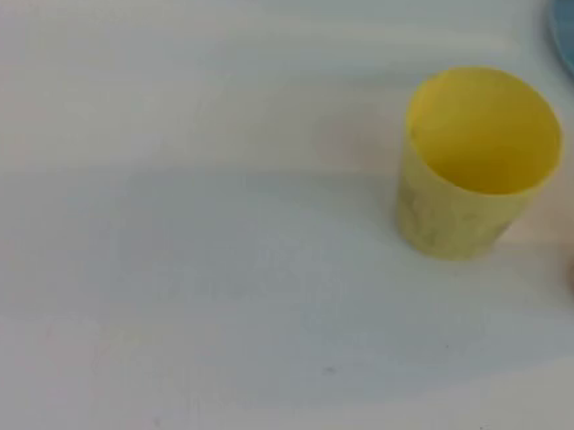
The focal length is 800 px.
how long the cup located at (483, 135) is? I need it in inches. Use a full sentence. The overall length of the cup located at (483, 135) works out to 4.1in.
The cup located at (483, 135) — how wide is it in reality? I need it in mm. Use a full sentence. The cup located at (483, 135) is approximately 73mm in width.
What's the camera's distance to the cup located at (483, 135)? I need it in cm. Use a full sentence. Along the camera's viewing axis, the cup located at (483, 135) is 42.8cm out.
